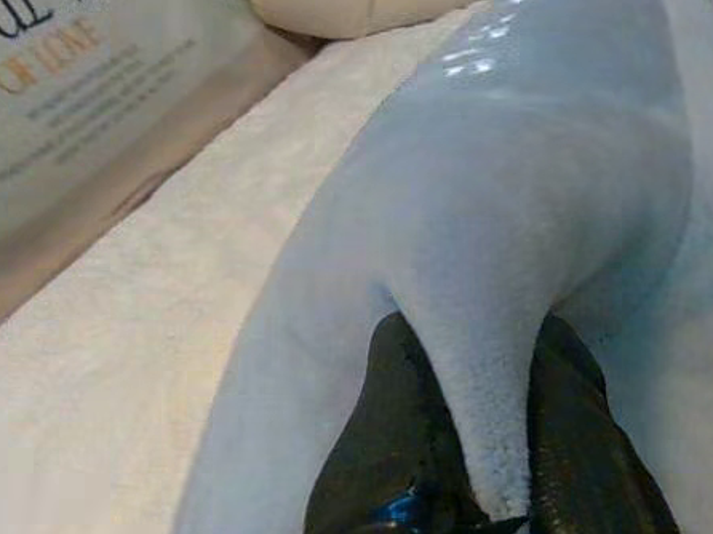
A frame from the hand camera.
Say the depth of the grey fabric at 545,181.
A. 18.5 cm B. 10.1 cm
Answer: B. 10.1 cm
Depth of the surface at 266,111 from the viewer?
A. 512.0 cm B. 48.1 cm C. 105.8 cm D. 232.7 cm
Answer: C. 105.8 cm
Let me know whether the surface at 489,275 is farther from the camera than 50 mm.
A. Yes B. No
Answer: A. Yes
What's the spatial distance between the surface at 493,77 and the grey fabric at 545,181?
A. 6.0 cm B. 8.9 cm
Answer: A. 6.0 cm
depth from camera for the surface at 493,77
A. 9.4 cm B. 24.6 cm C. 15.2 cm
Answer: C. 15.2 cm
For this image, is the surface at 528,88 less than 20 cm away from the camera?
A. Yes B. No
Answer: A. Yes
